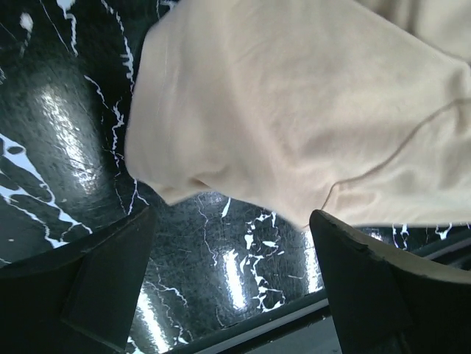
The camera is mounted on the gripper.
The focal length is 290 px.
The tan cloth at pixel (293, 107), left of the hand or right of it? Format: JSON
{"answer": "right"}
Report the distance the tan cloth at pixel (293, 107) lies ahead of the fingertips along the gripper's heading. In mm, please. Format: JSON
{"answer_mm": 79}
